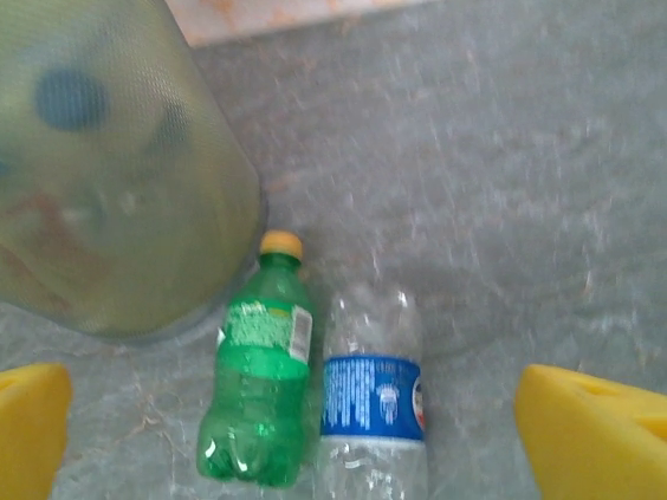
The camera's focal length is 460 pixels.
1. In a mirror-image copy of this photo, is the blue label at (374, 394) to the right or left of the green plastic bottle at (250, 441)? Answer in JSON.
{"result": "left"}
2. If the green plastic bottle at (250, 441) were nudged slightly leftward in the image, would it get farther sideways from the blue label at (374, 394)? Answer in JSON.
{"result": "yes"}
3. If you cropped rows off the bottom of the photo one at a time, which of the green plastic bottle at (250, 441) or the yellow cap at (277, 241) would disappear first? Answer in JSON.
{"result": "the green plastic bottle"}
